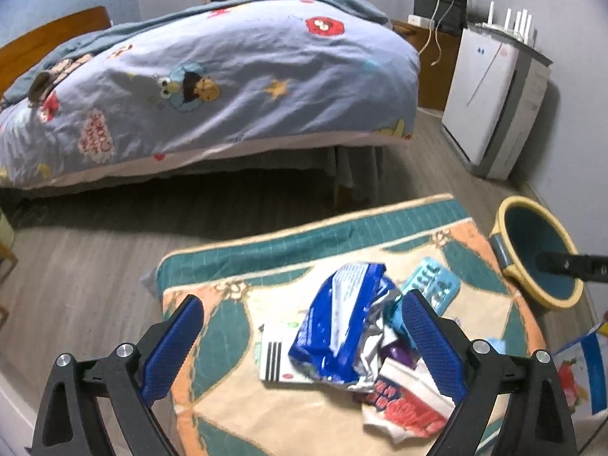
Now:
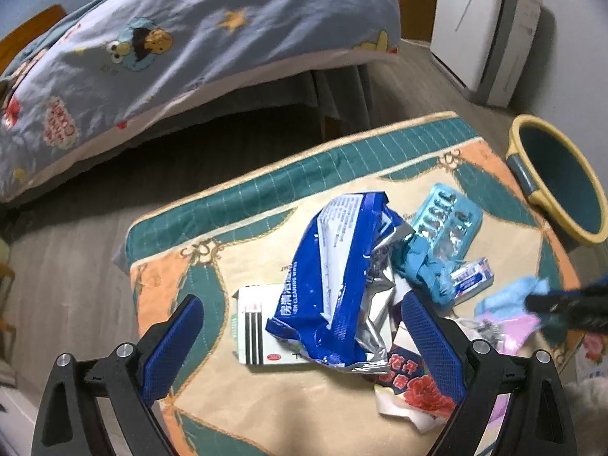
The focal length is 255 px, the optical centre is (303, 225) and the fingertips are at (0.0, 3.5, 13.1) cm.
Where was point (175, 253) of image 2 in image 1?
[209, 287]
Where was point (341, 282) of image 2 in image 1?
[347, 326]
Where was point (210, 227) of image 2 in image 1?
[243, 271]
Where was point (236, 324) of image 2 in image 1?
[260, 349]
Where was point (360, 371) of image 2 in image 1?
[353, 389]
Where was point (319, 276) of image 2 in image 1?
[329, 319]
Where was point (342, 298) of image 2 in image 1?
[347, 336]
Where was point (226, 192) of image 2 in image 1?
[259, 245]
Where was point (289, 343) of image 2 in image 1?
[303, 366]
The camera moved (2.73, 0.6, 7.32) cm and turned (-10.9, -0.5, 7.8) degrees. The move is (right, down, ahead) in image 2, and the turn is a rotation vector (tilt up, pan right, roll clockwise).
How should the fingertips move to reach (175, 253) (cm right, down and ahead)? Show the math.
In image 1: (209, 287)
Lens distortion: too large to triangulate
Depth: about 25.3 cm
Right of the camera: about -14.0 cm
Down from the camera: about 3.1 cm
Offset = (right, down, depth) - fingertips = (-14.0, 3.1, 25.3) - (0.0, 3.5, 13.1) = (-14.0, -0.4, 12.2) cm
Would closing now pinch that exact spot? no
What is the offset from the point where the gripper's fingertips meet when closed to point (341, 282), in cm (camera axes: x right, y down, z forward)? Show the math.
In image 1: (347, 326)
Lens distortion: too large to triangulate
Depth: about 16.6 cm
Right of the camera = (x - centre x) * depth / focal length = (341 - 303) * 16.6 / 255 = 2.5 cm
Down from the camera = (y - centre y) * depth / focal length = (282 - 225) * 16.6 / 255 = 3.7 cm
Offset = (right, down, depth) - fingertips = (2.5, 3.7, 16.6) - (0.0, 3.5, 13.1) = (2.5, 0.2, 3.5) cm
Would closing now pinch that exact spot? no
